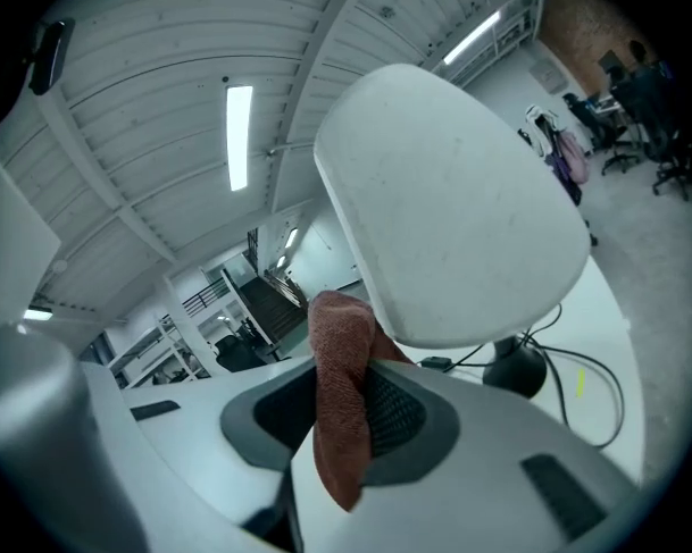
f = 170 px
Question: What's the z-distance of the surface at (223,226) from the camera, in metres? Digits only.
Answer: 2.732

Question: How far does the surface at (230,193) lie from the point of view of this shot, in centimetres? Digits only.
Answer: 218.4

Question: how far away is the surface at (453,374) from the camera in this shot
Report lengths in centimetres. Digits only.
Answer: 27.2

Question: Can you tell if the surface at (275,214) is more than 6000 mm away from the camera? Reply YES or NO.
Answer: NO

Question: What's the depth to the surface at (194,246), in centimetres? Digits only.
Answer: 243.1

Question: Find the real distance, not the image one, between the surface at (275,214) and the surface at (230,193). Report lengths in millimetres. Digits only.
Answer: 1182

